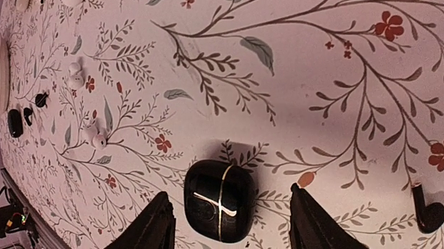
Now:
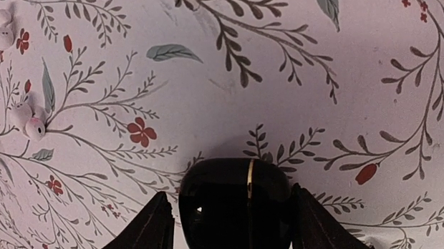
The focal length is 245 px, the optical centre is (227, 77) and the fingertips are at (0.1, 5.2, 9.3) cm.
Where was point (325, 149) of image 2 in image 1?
[271, 157]
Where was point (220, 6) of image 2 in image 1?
[201, 64]
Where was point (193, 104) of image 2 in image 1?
[190, 126]
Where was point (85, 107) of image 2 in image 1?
[131, 128]
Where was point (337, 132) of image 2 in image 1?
[278, 146]
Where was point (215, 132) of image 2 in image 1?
[202, 143]
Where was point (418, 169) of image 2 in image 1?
[356, 181]
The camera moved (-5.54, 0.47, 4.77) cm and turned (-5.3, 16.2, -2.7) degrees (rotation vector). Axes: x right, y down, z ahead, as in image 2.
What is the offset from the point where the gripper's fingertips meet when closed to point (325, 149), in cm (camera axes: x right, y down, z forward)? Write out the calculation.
Match in image 1: (271, 157)
Lens distortion: large, but it has little effect on this depth
Without the rotation = (271, 157) rotated by (5.3, -16.2, 2.7) degrees = (198, 132)
Disparity in x = 198 - 325 = -127 px
Pixels from centre = 198 - 227 = -29 px
Depth = (focal length * move right - pixels from centre * move ahead) / disparity = (245 * (-5.54) - (-29) * 4.77) / (-127) = (-1357.3 - (-138.33)) / (-127) = -1218.97 / (-127) = 9.6 cm
Right of the camera: about 4.2 cm
Down from the camera: about 3.1 cm
Offset = (right, down, depth) - fingertips = (4.2, 3.1, 9.6) - (0.1, 5.2, 9.3) = (4.1, -2.1, 0.3) cm
Between the fingers? maybe
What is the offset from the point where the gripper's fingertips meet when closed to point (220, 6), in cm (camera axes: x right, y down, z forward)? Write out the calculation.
Match in image 1: (201, 64)
Lens distortion: small
Without the rotation = (201, 64) rotated by (5.3, -16.2, 2.7) degrees = (127, 36)
Disparity in x = 127 - 220 = -93 px
Pixels from centre = 127 - 227 = -100 px
Depth = (focal length * move right - pixels from centre * move ahead) / disparity = (245 * (-5.54) - (-100) * 4.77) / (-93) = (-1357.3 - (-477)) / (-93) = -880.3 / (-93) = 9.5 cm
Right of the camera = (x - centre x) * depth / focal length = (220 - 227) * 9.5 / 245 = -0.3 cm
Down from the camera = (y - centre y) * depth / focal length = (6 - 77) * 9.5 / 245 = -2.8 cm
Offset = (right, down, depth) - fingertips = (-0.3, -2.8, 9.5) - (0.1, 5.2, 9.3) = (-0.4, -8.0, 0.2) cm
Between the fingers? no
